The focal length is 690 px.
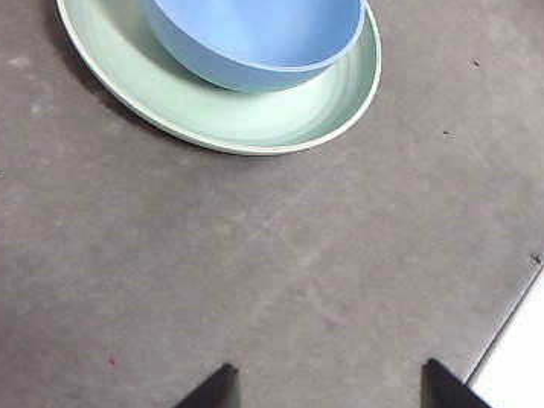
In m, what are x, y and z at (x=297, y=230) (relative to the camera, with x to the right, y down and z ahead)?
(0.015, 0.016, 0.401)

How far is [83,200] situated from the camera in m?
0.36

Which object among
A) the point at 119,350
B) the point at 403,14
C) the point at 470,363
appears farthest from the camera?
the point at 403,14

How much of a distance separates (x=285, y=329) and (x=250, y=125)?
12.6 centimetres

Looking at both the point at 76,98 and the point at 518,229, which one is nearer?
the point at 76,98

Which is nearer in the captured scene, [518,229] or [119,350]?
[119,350]

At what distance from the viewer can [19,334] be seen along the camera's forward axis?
323mm

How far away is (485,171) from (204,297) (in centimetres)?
22.7

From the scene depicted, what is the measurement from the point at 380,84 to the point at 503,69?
0.12m

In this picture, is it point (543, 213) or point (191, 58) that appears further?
point (543, 213)

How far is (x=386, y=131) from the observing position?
0.46 metres

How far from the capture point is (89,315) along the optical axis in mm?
337

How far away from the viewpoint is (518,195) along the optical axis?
475 mm

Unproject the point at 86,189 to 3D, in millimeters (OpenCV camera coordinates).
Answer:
(-95, -7, 367)

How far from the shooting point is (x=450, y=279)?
42.1 centimetres

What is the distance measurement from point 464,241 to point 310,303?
12.2 cm

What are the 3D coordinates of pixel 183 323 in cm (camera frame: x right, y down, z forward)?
(-4.4, 6.0, 35.1)

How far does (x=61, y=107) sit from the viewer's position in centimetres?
38.5

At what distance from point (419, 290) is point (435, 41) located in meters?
0.21

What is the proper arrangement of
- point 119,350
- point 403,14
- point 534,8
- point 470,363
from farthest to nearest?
point 534,8
point 403,14
point 470,363
point 119,350

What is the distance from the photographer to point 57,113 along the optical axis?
382 mm

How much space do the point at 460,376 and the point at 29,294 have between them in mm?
236

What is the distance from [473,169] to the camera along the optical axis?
471 mm
